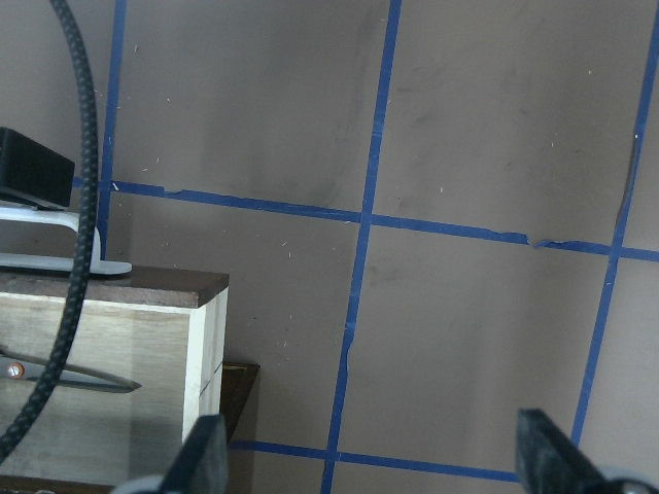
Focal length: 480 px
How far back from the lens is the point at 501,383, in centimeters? It's about 46.8 cm away.
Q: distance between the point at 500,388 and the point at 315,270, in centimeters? Straight line: 21.6 cm.
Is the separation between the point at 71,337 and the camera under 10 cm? no
